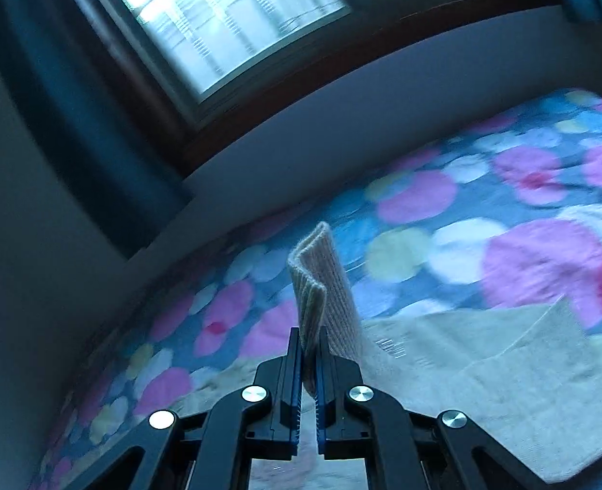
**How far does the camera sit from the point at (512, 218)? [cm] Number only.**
32.2

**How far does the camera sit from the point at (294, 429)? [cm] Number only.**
6.7

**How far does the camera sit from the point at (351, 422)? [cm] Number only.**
6.7

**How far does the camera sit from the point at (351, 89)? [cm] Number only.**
60.8

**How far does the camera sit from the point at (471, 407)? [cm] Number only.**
18.7

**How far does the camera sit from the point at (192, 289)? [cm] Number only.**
69.5

